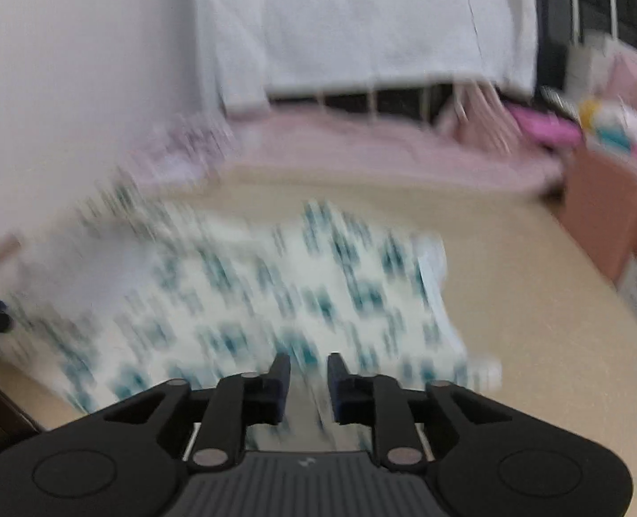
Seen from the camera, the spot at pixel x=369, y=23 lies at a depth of 59.7 cm.
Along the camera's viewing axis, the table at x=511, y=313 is 24.6 cm out.
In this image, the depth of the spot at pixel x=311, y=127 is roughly 72.2 cm.
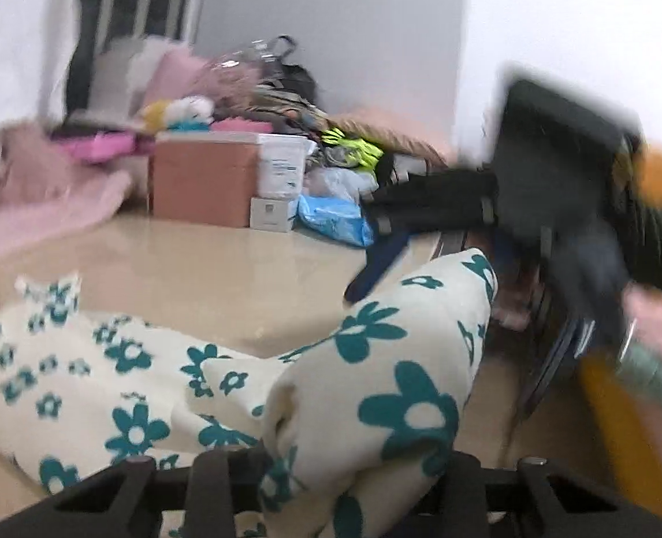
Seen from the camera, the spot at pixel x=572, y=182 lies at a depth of 22.6 cm.
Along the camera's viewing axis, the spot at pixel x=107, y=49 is 83.9 cm out.
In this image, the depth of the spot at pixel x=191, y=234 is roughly 58.8 cm.
